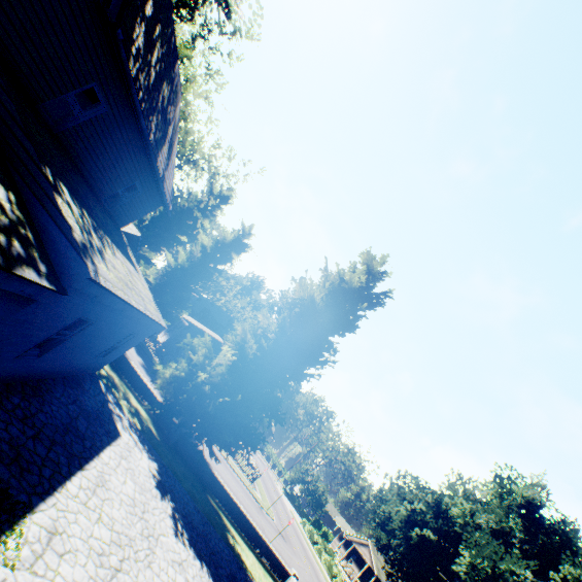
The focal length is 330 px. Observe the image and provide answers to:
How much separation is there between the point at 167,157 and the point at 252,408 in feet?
40.6

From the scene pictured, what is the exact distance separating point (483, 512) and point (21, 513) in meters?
40.5

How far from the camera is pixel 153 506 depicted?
10.7 m

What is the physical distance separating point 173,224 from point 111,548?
2191 inches

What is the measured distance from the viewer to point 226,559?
13.1 meters

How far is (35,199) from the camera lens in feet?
19.6

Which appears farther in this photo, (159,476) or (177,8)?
(177,8)

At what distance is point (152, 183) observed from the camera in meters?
14.5

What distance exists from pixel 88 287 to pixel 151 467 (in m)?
9.65

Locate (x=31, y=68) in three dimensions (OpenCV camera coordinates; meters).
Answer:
(-5.75, -4.92, 7.59)

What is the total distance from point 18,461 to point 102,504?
8.51ft

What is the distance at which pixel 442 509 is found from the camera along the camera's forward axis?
32947 millimetres

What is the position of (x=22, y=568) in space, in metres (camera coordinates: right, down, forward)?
(-4.31, 4.46, 5.23)

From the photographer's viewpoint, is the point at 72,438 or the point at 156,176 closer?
the point at 72,438

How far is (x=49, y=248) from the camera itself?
588 centimetres

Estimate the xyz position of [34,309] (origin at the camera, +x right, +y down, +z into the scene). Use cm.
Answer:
(-449, 34, 586)

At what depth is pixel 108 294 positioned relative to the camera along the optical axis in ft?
24.0

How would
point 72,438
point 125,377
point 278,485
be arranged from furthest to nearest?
point 278,485
point 125,377
point 72,438

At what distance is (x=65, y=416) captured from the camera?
966 cm

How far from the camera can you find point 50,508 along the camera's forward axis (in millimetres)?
6669

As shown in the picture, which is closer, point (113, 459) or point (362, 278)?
point (113, 459)

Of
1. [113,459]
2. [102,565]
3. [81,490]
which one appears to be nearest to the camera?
[102,565]

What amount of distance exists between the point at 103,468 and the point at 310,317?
11968 mm
